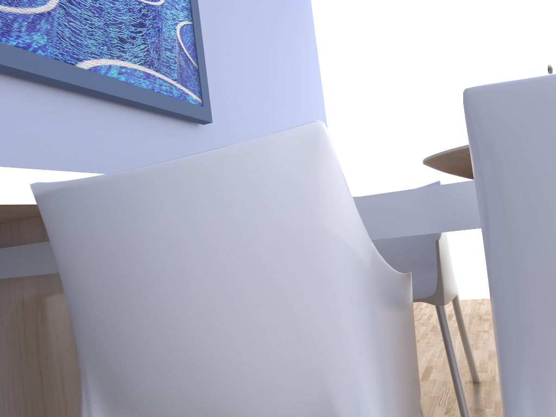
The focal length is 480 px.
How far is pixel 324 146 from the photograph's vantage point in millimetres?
501

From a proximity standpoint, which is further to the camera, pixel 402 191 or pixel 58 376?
pixel 58 376

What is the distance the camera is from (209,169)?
501mm

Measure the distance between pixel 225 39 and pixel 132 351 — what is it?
87.2 inches

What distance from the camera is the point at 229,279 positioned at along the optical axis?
52 cm

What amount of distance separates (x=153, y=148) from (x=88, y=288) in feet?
4.37

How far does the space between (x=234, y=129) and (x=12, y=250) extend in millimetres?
1571

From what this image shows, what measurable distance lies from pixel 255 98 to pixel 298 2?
1.35 metres

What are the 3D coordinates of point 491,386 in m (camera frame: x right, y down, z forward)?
(0.80, 0.67, 1.81)

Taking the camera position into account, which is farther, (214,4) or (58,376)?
(214,4)

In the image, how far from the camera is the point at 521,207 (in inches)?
16.8

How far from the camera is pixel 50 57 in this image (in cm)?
139

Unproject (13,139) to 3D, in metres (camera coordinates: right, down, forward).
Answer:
(-0.73, -0.19, 1.32)

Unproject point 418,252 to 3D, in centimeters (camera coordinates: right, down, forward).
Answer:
(55, 17, 188)

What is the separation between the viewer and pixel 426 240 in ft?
6.14

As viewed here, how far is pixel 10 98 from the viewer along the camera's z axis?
52.4 inches

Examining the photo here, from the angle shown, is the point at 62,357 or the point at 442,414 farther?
the point at 442,414

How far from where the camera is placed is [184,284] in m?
0.53

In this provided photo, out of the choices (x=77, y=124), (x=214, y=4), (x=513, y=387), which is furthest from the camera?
(x=214, y=4)

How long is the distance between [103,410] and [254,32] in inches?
102

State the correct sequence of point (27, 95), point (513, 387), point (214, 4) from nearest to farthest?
point (513, 387) → point (27, 95) → point (214, 4)

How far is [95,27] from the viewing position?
1571mm

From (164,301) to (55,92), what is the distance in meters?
1.18
